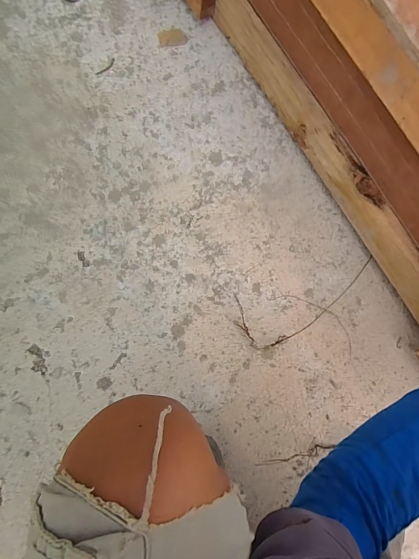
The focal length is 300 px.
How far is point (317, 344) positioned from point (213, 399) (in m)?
0.22

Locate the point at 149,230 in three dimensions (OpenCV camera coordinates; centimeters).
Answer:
(-11.4, -9.3, 56.4)

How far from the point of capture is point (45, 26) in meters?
0.60

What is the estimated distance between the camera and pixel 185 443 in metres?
0.17

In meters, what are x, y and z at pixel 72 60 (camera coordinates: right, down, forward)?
(-0.272, -0.434, 0.593)

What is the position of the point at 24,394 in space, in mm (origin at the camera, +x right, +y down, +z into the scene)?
(-302, 187, 488)

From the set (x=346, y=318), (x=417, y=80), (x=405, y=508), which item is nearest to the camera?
(x=405, y=508)

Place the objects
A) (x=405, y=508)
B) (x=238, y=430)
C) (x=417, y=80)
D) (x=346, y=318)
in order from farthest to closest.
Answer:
(x=346, y=318)
(x=238, y=430)
(x=417, y=80)
(x=405, y=508)

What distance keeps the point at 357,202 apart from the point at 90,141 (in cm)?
51.3

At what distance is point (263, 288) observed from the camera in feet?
1.86

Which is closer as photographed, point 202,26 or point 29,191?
point 29,191

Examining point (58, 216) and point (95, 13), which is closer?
point (58, 216)

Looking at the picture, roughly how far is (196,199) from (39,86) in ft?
1.22

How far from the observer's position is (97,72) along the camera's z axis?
597 millimetres

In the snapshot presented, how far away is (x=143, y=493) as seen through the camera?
0.14m

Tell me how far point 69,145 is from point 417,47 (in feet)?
1.83

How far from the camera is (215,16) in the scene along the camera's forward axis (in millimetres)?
627

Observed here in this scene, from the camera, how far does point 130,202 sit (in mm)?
567

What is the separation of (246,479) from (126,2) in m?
0.96

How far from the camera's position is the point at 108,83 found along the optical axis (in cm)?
59.5

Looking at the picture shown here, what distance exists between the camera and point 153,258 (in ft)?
1.83

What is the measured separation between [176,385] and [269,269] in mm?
271

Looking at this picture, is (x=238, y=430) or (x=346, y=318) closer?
(x=238, y=430)
